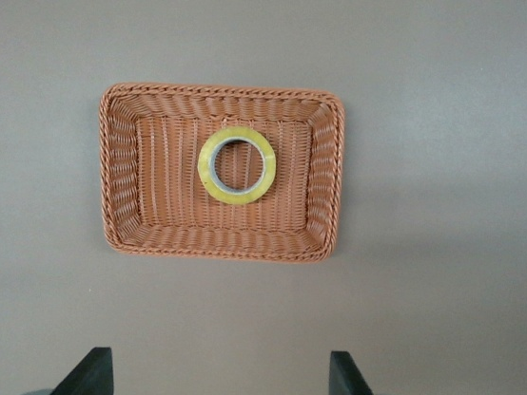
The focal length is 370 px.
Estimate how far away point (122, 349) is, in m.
0.65
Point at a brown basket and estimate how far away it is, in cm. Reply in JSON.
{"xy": [157, 125], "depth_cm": 57.5}
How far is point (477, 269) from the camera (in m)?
0.60
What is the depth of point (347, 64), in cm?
55.6
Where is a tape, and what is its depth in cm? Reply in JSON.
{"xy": [228, 135], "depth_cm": 52.7}
